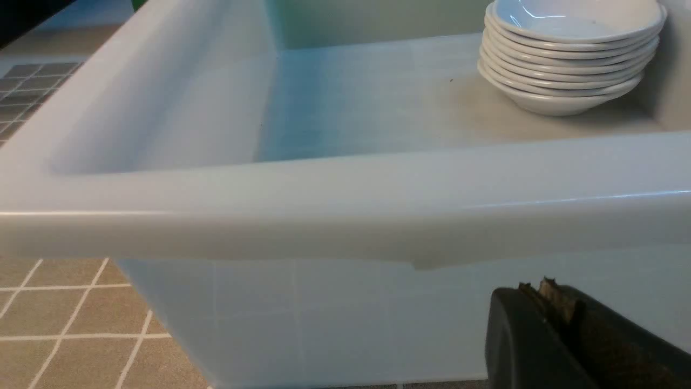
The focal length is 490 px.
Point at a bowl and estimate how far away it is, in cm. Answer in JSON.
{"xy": [553, 20], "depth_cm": 42.0}
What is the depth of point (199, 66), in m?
0.303
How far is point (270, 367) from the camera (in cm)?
22.5
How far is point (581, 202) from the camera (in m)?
0.123
